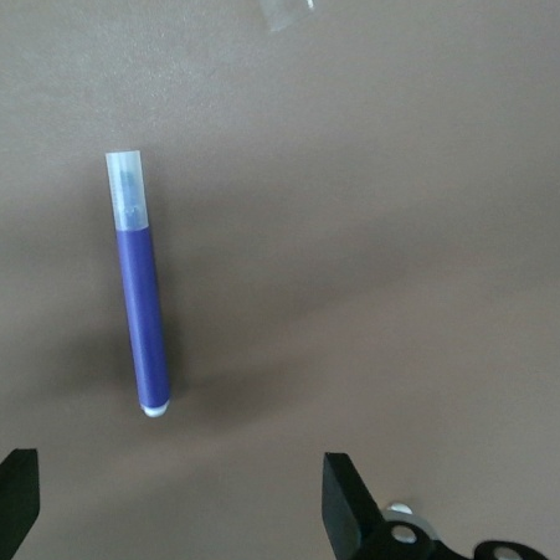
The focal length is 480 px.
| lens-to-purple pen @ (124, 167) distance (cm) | 22 |
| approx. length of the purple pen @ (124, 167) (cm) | 13 |
